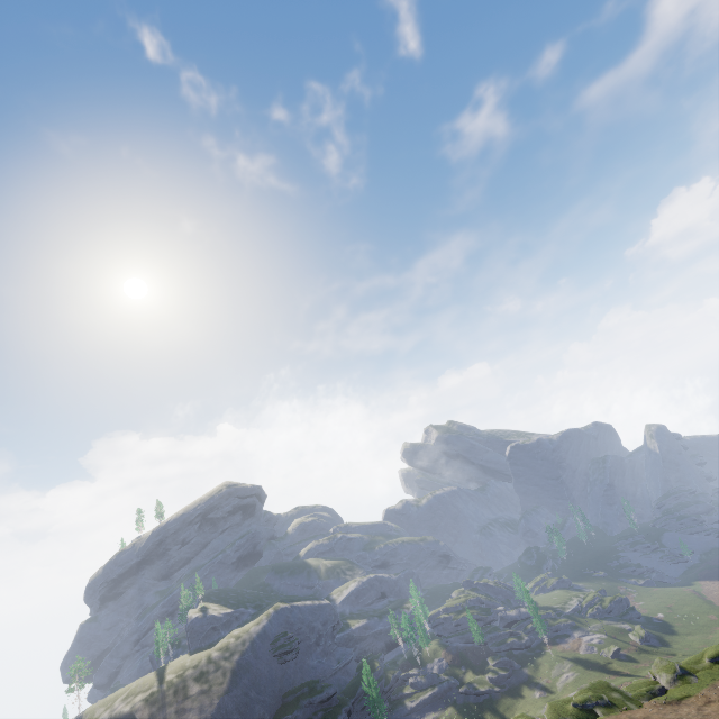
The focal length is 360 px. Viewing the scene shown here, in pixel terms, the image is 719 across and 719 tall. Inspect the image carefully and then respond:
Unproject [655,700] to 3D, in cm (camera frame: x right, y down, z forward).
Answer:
(3502, 4034, 4253)

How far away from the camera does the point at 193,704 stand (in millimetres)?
75688

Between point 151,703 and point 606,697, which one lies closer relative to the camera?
point 606,697

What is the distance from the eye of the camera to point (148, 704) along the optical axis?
76.0 m

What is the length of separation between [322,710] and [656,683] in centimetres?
6553

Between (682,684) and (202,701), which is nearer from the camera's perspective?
(682,684)

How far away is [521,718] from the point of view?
45000 millimetres

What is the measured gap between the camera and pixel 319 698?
78688 mm

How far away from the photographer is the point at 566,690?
2955 inches

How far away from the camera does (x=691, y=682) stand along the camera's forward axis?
44.4 m

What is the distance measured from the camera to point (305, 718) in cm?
7681

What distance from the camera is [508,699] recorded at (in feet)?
261

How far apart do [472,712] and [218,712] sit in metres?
54.5

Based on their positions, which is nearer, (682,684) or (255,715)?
(682,684)

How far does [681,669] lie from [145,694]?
326 feet

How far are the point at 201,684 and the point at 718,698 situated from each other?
3595 inches

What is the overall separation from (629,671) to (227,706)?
85.3 metres

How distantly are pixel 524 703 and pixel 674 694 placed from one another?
47688 millimetres

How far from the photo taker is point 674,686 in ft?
147

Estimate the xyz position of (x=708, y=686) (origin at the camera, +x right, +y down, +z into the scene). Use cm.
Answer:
(4160, 3906, 4288)

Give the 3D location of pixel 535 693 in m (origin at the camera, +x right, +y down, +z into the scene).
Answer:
(38.18, 72.57, 78.06)
